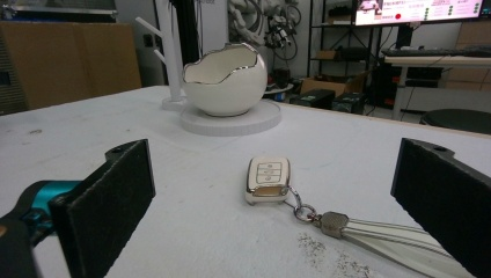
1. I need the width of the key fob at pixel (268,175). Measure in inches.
1.4
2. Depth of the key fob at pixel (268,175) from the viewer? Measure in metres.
0.224
